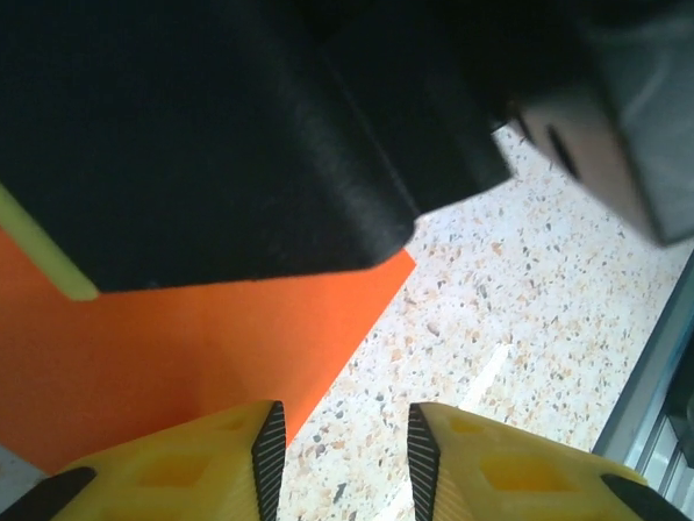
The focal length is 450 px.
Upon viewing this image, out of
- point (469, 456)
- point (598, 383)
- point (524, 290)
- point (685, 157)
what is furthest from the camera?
point (598, 383)

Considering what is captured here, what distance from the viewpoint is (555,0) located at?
2.6cm

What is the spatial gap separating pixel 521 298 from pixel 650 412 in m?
0.126

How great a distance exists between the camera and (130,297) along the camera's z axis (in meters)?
0.094

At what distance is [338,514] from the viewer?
12.4 centimetres

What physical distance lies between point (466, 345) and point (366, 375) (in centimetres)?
4.2

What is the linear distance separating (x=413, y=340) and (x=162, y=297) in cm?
7.5

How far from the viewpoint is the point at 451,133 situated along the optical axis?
4.1cm

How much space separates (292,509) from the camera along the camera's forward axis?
0.116 metres

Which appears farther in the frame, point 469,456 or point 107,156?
point 469,456

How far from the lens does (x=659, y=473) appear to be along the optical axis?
0.780 ft

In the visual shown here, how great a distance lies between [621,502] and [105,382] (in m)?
0.091

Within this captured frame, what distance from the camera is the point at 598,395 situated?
20.2 centimetres

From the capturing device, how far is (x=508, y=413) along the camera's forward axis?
0.543 ft

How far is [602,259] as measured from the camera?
205mm

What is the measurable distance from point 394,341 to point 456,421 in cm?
5.6

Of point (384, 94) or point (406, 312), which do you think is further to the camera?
point (406, 312)

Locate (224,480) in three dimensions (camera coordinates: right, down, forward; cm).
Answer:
(-1.6, 2.9, 6.0)

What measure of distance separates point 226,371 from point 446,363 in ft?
0.244

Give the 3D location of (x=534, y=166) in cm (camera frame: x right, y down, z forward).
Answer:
(7.2, -3.6, 17.5)

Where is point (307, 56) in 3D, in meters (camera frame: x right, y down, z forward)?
(-0.003, -0.017, 0.036)

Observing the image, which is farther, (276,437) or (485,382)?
(485,382)

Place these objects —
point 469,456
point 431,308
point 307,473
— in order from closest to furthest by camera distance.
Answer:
1. point 469,456
2. point 307,473
3. point 431,308
